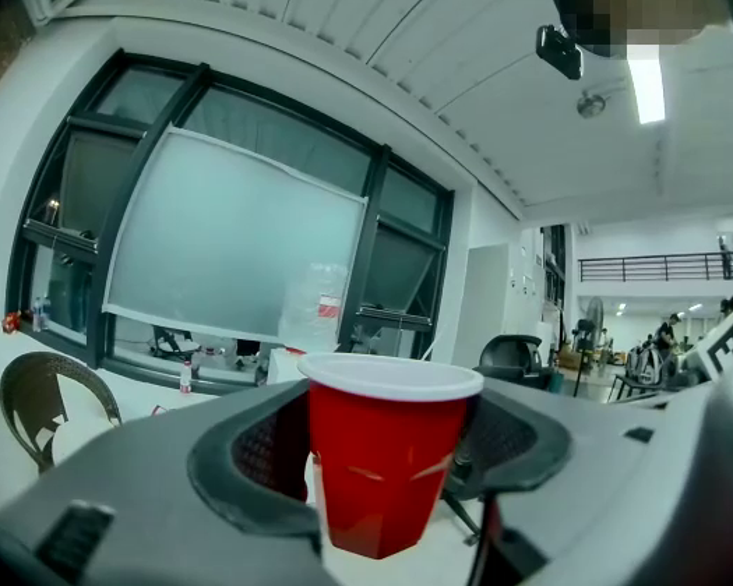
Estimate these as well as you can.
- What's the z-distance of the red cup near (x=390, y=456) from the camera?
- approximately 0.060 m
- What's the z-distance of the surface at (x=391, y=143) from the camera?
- approximately 1.637 m
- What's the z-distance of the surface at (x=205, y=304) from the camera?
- approximately 1.208 m
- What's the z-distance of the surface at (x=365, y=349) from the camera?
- approximately 2.139 m
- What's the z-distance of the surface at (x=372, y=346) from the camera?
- approximately 2.181 m
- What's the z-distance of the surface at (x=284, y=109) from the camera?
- approximately 1.331 m
